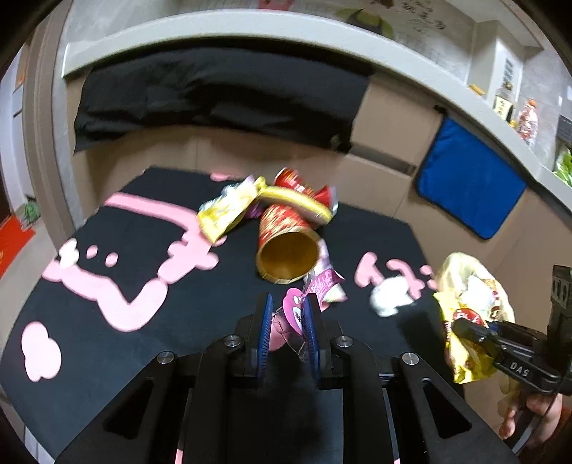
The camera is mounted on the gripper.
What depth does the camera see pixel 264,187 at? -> About 291 mm
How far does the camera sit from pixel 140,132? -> About 367 mm
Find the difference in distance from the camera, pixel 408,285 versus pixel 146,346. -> About 129 mm
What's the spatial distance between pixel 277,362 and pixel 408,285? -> About 222 mm
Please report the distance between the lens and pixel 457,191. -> About 375 mm
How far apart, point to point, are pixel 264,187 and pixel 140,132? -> About 352 mm
